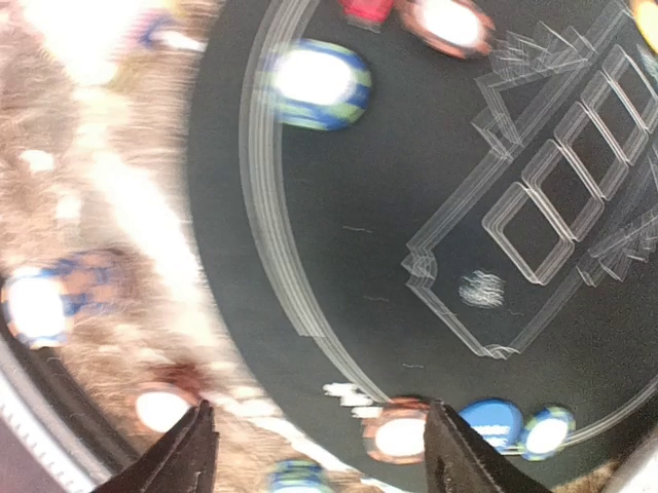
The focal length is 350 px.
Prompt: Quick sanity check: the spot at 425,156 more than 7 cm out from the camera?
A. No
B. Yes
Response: B

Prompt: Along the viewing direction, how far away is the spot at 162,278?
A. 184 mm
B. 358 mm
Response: A

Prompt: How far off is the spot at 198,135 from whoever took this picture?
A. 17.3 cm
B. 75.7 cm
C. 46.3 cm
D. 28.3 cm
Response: A

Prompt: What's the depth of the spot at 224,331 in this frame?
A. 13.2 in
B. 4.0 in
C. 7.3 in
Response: C

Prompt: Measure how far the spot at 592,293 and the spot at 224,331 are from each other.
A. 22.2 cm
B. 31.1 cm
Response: A

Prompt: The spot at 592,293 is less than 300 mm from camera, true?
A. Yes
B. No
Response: A

